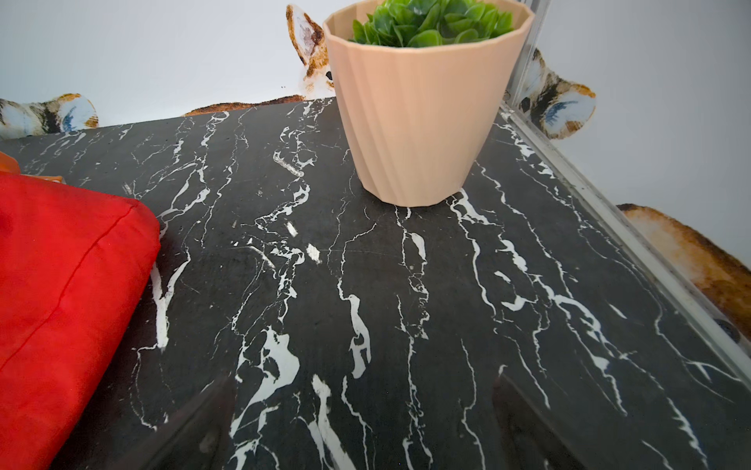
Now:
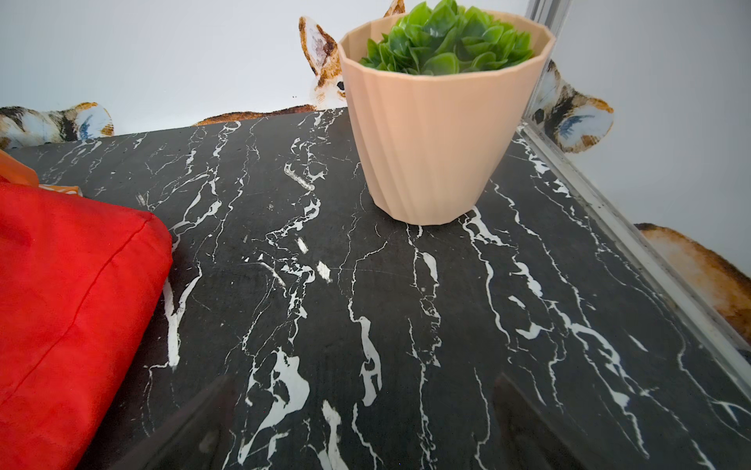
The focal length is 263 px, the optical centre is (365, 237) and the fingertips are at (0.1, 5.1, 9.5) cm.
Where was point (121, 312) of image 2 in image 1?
[107, 295]
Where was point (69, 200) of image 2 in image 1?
[51, 187]
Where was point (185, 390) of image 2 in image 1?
[175, 370]
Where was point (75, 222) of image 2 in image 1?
[58, 208]
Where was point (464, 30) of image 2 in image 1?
[446, 8]
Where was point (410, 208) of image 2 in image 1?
[398, 189]
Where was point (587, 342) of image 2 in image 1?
[570, 311]
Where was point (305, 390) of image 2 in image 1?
[295, 365]
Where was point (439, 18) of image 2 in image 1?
out of view
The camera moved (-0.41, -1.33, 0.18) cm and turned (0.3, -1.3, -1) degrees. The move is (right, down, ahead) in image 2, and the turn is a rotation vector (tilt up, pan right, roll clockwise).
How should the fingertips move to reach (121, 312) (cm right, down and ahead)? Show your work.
Same point in image 1: (107, 295)
Lens distortion: small, but non-square pixels can throw off triangulation
Depth by eye ≈ 17.2 cm
Right of the camera ≈ -16.0 cm
Down from the camera ≈ 4.5 cm
From the fingertips = (right, down, depth) − fingertips = (-16.0, 4.5, 17.2) − (0.1, 5.1, 9.5) = (-16.1, -0.6, 7.7) cm
Between the fingers? no
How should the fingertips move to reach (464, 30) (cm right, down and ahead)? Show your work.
Same point in image 1: (446, 8)
Lens distortion: small, but non-square pixels can throw off triangulation
Depth by eye ≈ 17.1 cm
Right of the camera ≈ 6.5 cm
Down from the camera ≈ -12.6 cm
From the fingertips = (right, down, depth) − fingertips = (6.5, -12.6, 17.1) − (0.1, 5.1, 9.5) = (6.4, -17.7, 7.6) cm
Between the fingers? no
